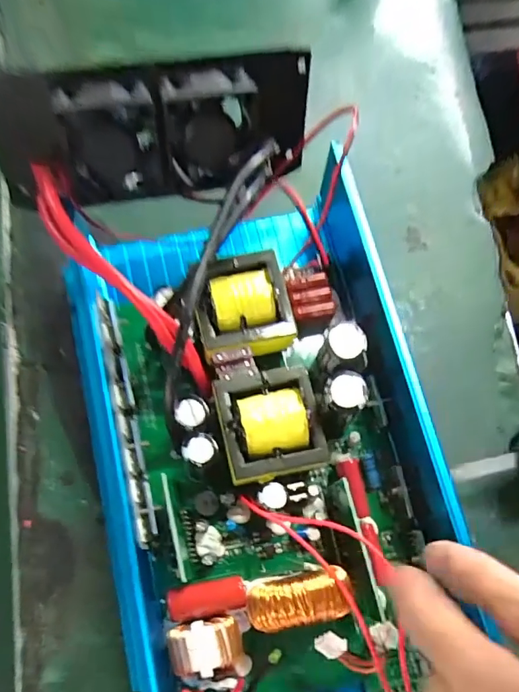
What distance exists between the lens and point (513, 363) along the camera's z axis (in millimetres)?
280

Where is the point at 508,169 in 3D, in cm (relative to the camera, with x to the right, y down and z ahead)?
(44.2, -29.4, 99.0)

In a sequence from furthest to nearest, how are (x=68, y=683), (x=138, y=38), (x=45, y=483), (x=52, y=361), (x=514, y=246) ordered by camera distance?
(x=514, y=246) > (x=138, y=38) > (x=52, y=361) > (x=45, y=483) > (x=68, y=683)

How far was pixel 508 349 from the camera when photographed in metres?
0.285

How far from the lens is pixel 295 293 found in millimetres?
251

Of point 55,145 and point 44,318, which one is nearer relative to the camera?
point 55,145

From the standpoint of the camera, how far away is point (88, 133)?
0.214 meters

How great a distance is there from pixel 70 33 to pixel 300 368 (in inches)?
11.47

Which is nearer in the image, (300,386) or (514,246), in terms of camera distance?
(300,386)

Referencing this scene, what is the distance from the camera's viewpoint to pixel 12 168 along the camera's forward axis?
223 millimetres

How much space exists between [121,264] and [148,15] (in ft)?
0.655

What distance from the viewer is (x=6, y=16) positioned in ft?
1.139

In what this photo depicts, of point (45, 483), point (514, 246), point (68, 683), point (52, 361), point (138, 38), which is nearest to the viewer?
point (68, 683)

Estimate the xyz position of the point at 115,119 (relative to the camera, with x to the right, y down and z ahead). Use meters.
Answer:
(-0.060, -0.086, 0.211)

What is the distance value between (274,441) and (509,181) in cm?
97.5

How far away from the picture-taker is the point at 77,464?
232mm

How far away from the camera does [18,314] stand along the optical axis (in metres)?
0.272

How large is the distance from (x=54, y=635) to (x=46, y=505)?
0.209 ft

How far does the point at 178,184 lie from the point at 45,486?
161 mm

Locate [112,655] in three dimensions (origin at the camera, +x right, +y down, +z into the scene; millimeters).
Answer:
(-71, 148, 192)

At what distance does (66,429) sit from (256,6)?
31.8 centimetres

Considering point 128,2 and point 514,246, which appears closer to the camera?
point 128,2

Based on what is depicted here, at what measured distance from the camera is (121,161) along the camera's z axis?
8.81 inches
